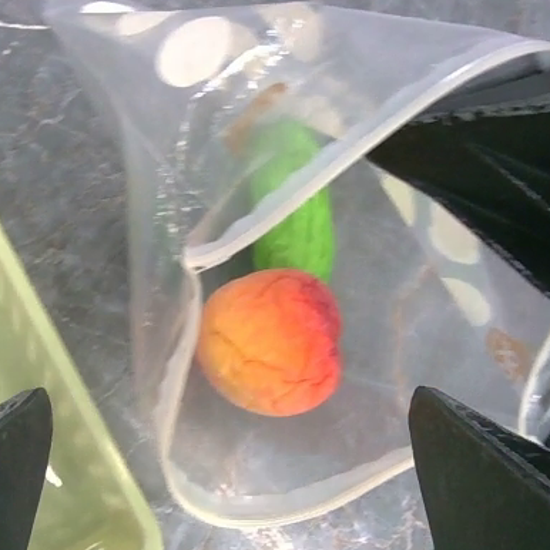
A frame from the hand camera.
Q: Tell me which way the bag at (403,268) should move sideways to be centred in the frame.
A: left
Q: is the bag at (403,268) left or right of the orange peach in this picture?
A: right
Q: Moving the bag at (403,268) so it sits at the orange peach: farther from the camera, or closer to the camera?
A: closer
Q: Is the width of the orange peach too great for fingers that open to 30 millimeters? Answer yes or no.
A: yes
